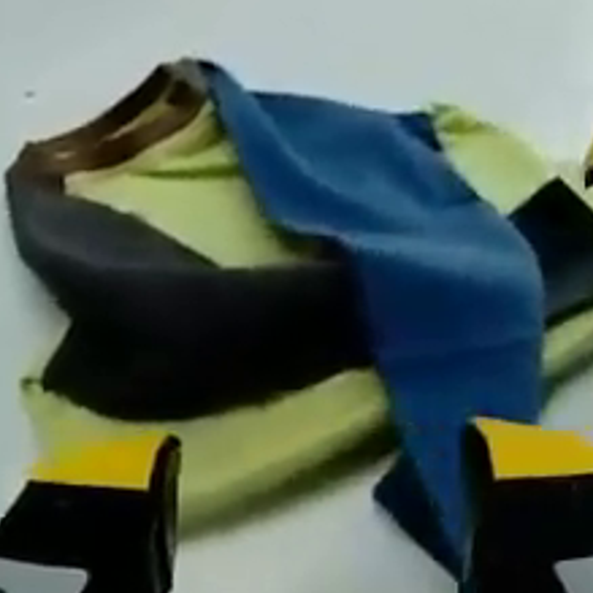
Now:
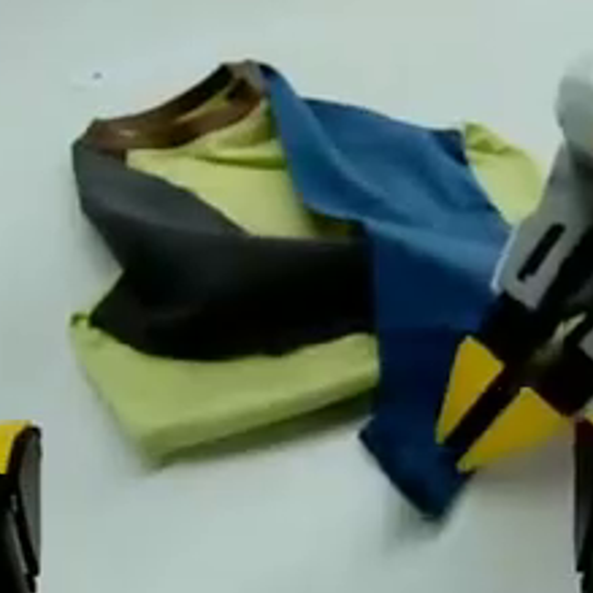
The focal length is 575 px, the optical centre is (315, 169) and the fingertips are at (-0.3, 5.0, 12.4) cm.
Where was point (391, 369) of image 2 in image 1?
[399, 408]
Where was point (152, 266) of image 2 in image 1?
[104, 312]
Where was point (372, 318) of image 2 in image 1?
[369, 349]
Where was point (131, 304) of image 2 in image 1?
[86, 360]
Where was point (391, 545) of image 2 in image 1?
out of view
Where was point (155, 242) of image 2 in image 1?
[104, 283]
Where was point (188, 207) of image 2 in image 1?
[137, 235]
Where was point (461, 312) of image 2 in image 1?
[471, 329]
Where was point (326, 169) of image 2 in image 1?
[287, 173]
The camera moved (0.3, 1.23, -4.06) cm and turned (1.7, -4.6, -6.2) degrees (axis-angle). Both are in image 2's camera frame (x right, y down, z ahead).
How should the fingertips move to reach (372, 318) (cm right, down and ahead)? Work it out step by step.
Same point in image 1: (369, 349)
Lens distortion: small
Without the rotation = (369, 349) rotated by (-1.7, 4.6, 6.2) degrees = (396, 377)
Parallax in y = 377 - 318 = 59 px
Pixels from centre = 377 - 169 = 208 px
Depth = (focal length * move down - pixels from centre * move ahead) / parallax = (575 * 1.23 - 208 * (-4.06)) / 59 = (707.25 - (-844.48)) / 59 = 1551.73 / 59 = 26.3 cm
Right of the camera: about 2.7 cm
Down from the camera: about 7.0 cm
Offset = (right, down, depth) - fingertips = (2.7, 7.0, 26.3) - (-0.3, 5.0, 12.4) = (3.0, 2.0, 13.9) cm
Between the fingers? no
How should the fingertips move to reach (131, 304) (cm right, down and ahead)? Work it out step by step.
Same point in image 1: (86, 360)
Lens distortion: too large to triangulate
Depth by eye: about 27.3 cm
Right of the camera: about -9.2 cm
Down from the camera: about 6.8 cm
Offset = (right, down, depth) - fingertips = (-9.2, 6.8, 27.3) - (-0.3, 5.0, 12.4) = (-8.9, 1.8, 14.9) cm
Between the fingers? no
